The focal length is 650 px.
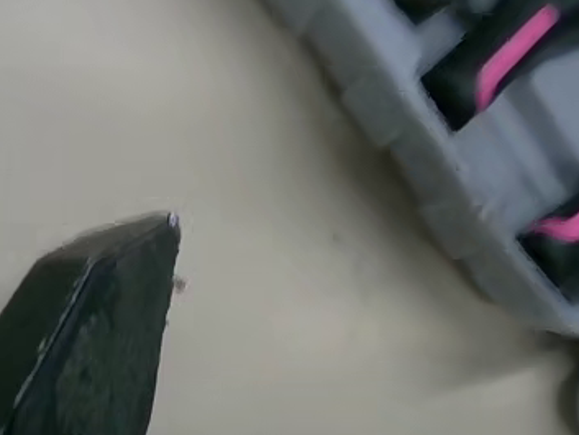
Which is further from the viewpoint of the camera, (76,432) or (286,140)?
(286,140)

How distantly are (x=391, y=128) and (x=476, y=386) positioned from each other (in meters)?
0.052

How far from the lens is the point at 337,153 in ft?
0.412

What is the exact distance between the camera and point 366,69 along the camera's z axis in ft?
0.391

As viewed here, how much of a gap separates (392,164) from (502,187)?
0.073 feet

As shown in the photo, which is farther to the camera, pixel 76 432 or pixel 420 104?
pixel 420 104

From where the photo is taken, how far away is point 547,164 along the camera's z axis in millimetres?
128

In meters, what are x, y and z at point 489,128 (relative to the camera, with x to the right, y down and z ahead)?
(0.040, -0.018, 0.126)

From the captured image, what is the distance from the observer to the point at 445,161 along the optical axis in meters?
0.116

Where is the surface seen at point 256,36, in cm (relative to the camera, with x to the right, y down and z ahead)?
(-0.6, -3.5, 12.8)

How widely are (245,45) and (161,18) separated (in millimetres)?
16

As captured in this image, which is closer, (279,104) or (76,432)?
(76,432)

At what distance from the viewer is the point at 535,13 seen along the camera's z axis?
130mm

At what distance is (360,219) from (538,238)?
0.113 feet

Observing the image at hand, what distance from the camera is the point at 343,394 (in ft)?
0.369

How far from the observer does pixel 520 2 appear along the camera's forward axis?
0.433 feet

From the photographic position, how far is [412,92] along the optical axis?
116 millimetres

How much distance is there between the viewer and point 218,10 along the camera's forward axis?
0.127 metres

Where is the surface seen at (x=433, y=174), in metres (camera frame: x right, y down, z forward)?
(0.027, -0.008, 0.119)

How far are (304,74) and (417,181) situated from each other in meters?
0.030
